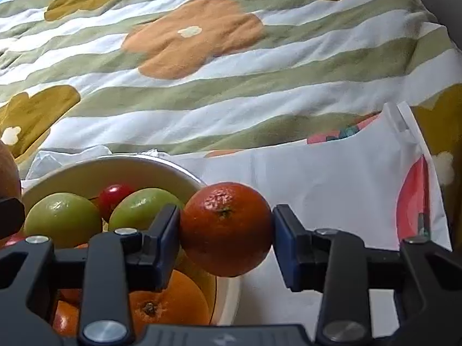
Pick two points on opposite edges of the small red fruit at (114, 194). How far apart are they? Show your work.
Real size ≈ 2.7 cm
Edges: (99, 211), (125, 183)
Size in pixels = √((125 - 99)² + (211 - 183)²) = 38 px
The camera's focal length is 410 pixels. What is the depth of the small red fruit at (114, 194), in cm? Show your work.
Distance from the camera = focal length · real size / size in pixels = 410 · 2.7 / 38 = 29.1 cm
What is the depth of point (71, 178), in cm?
30.1
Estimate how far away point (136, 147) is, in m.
0.62
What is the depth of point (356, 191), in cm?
27.3
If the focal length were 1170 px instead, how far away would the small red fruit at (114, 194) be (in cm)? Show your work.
Distance from the camera = focal length · real size / size in pixels = 1170 · 2.7 / 38 = 83.1 cm
